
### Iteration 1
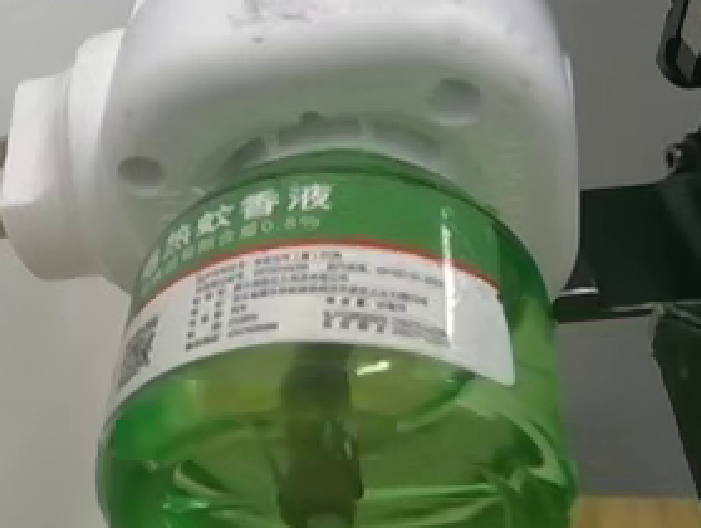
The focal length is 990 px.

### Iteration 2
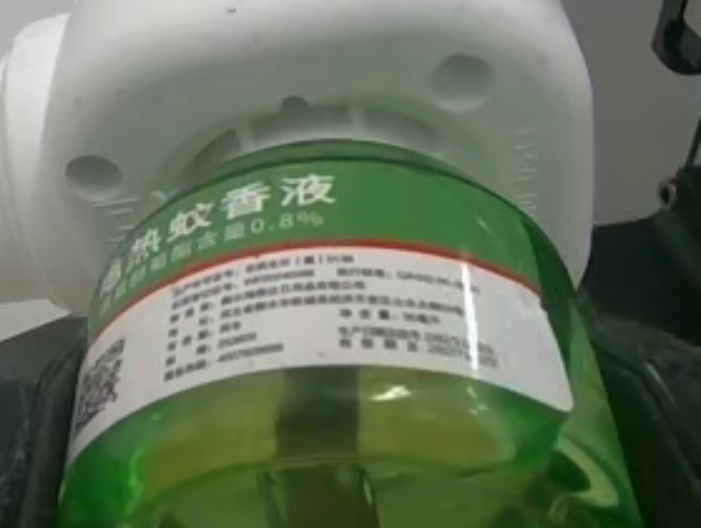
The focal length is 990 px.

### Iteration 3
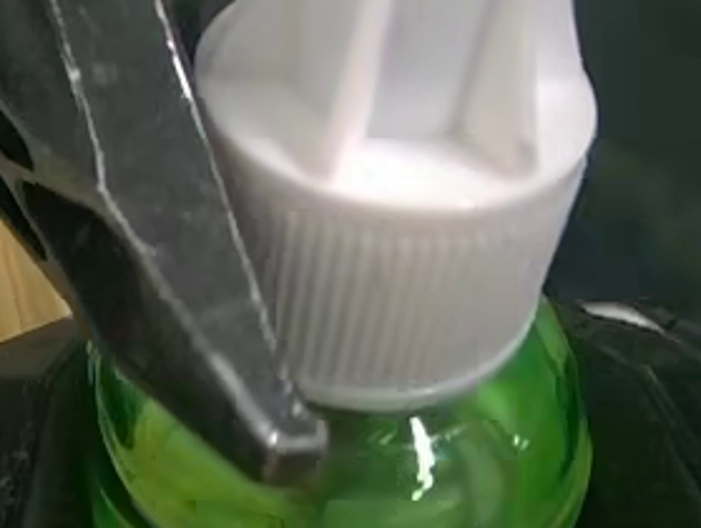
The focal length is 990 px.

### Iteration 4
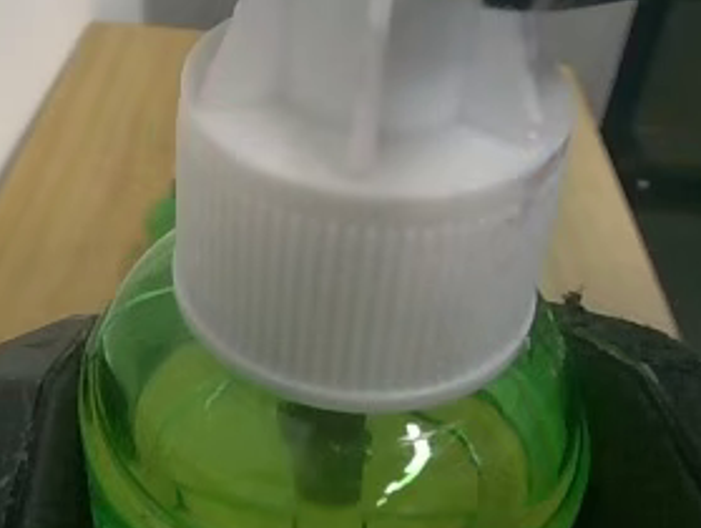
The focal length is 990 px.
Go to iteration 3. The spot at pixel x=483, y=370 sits 3 in from the camera.
